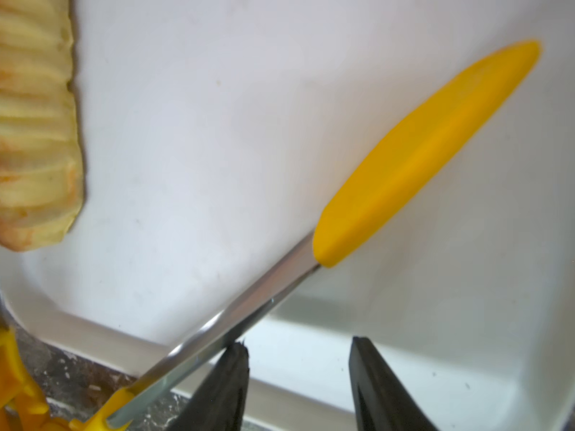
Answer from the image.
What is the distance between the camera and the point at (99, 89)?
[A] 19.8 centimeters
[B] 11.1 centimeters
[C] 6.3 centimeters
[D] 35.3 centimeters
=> B
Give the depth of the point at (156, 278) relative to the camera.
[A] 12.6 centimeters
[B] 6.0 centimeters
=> A
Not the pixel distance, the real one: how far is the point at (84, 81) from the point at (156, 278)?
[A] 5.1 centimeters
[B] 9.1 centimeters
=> B
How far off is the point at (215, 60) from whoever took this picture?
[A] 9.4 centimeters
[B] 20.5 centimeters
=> A
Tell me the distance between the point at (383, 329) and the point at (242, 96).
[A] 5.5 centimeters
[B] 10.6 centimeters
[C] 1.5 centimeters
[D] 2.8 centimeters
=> B
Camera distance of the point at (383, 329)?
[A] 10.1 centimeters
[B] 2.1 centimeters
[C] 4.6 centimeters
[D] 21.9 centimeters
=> A
